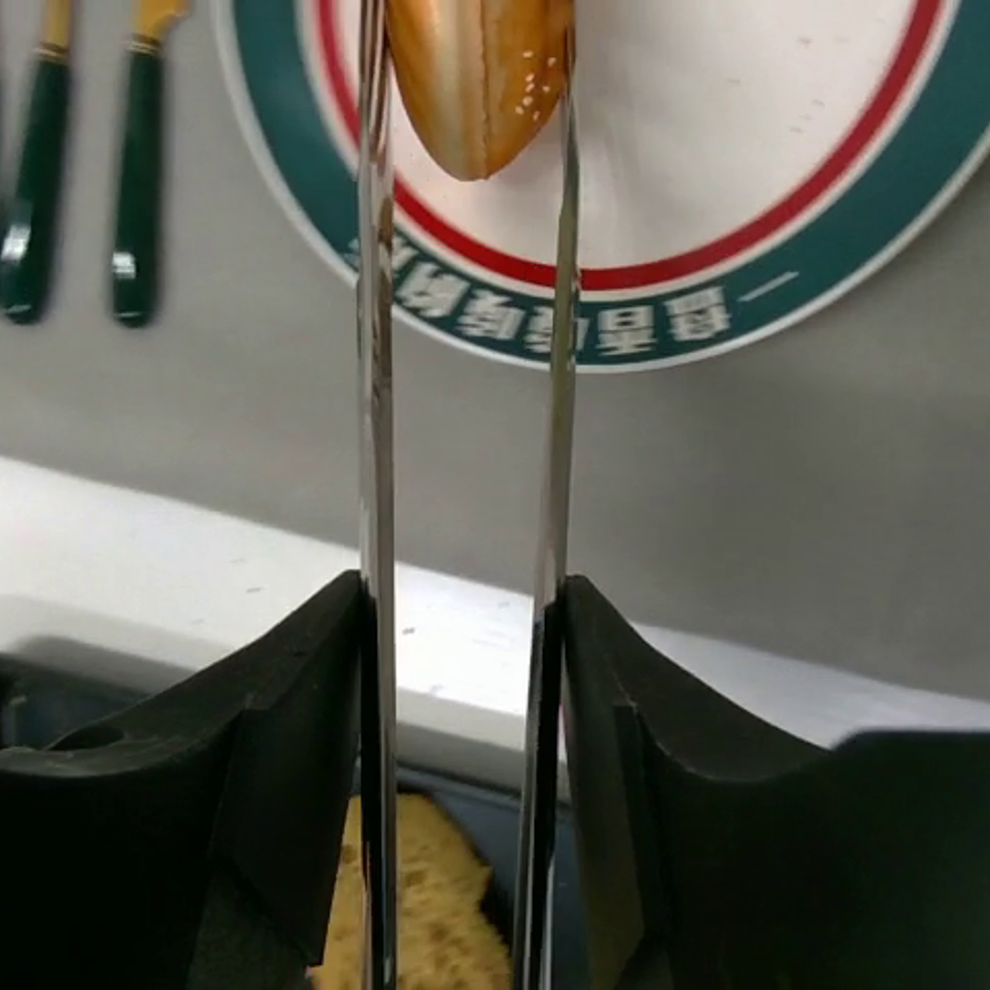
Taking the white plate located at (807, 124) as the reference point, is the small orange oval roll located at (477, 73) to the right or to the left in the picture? left
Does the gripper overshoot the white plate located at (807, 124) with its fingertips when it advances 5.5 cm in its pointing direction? No
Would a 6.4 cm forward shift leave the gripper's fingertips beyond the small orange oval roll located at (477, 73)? No
